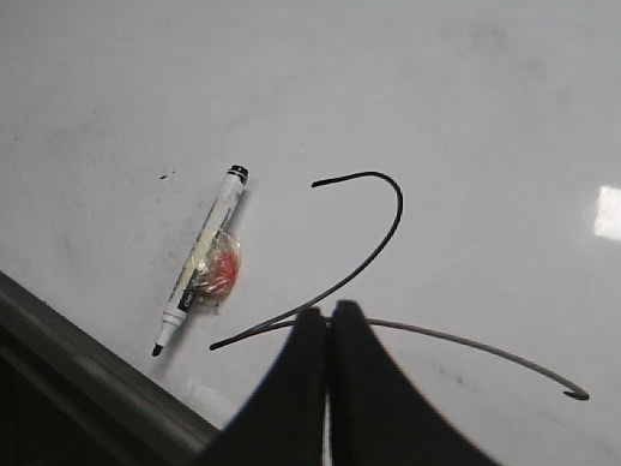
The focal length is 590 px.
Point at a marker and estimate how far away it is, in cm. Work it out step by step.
Pixel: (234, 185)
Opposite edges: (154, 356), (242, 166)
Size in pixels = sqrt((242 - 154)**2 + (356 - 166)**2) = 209 px
Real size ~ 13.7 cm
Distance from the camera = focal length * real size / size in pixels = 590 * 13.7 / 209 = 38.7 cm
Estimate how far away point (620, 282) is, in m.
0.304
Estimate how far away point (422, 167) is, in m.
0.384
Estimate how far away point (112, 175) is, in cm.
49.6
